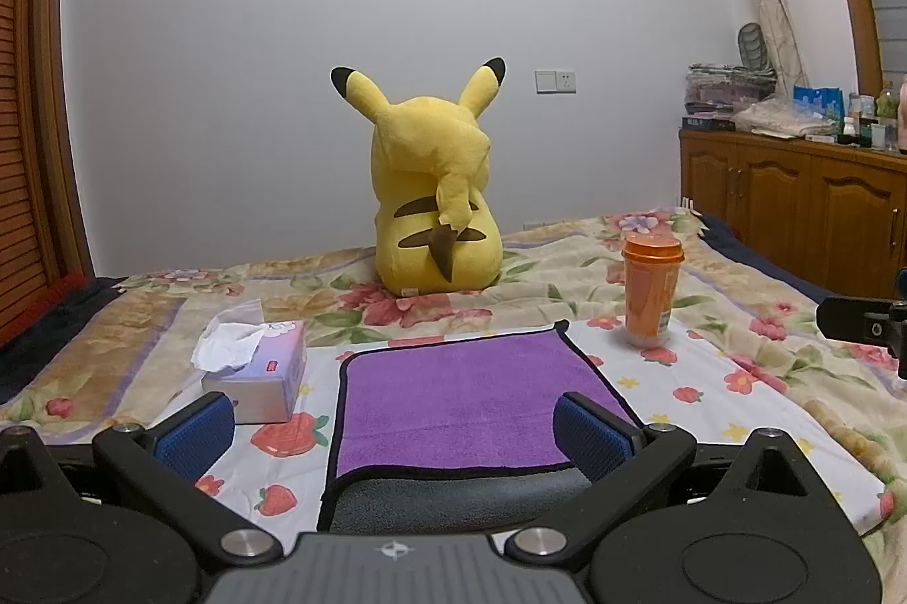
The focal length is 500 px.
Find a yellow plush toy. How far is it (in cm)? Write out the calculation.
Pixel: (438, 237)
Edge pixels: (419, 97), (431, 292)
Apparent size = sqrt((431 - 419)**2 + (292 - 97)**2) = 195 px
Real size ~ 35.2 cm
Distance = focal length * real size / apparent size = 500 * 35.2 / 195 = 90.3 cm
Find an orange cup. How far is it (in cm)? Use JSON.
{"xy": [653, 257], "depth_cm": 53.9}
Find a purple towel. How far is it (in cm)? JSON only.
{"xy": [457, 405], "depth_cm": 50.4}
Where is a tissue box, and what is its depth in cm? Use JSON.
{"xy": [264, 390], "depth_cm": 48.7}
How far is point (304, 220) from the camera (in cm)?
187.1
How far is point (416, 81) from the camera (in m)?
1.750
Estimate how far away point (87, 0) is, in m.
1.500
